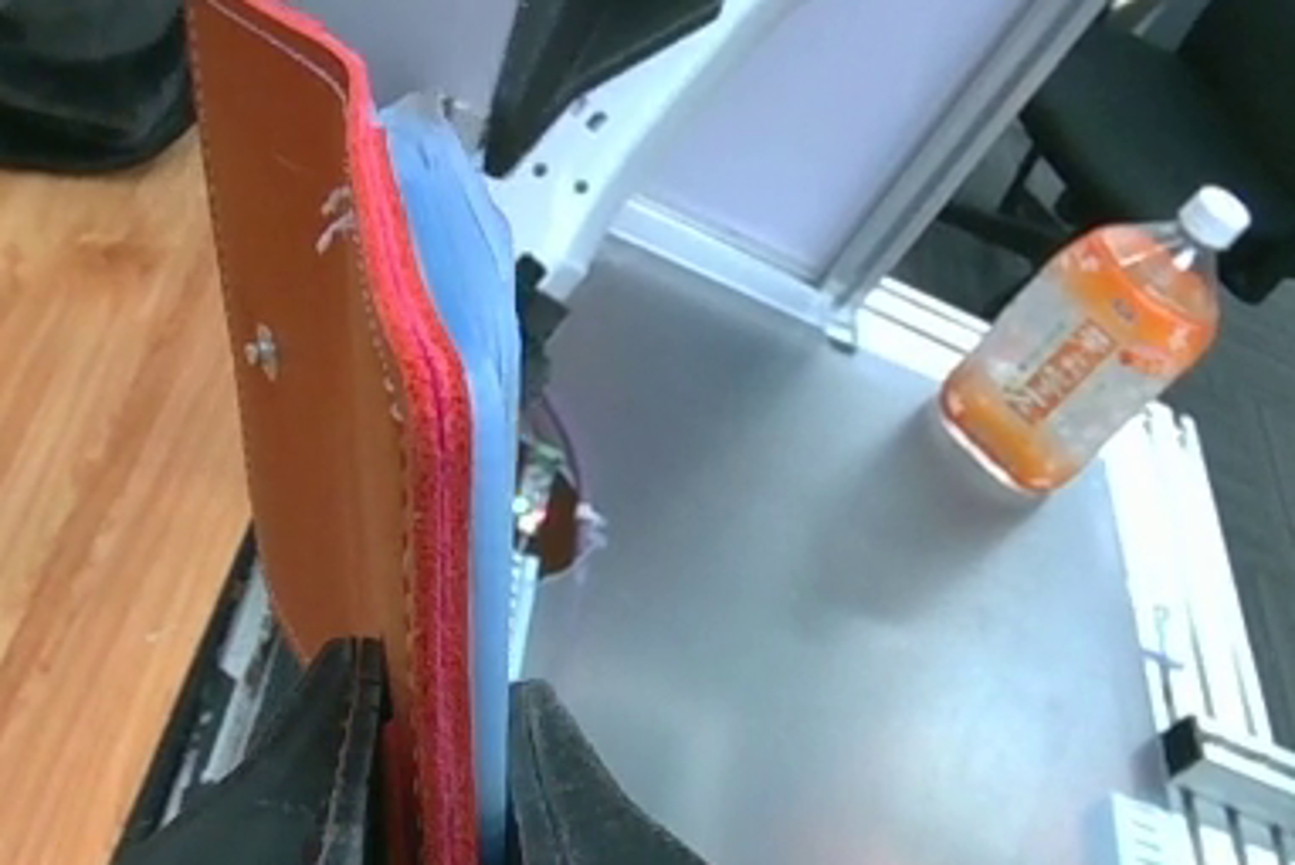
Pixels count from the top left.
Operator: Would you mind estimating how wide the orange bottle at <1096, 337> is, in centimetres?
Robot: 9.5 cm.
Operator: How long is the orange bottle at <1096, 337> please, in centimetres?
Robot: 19.9 cm.
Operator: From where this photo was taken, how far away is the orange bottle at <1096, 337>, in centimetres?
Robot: 82.0 cm.
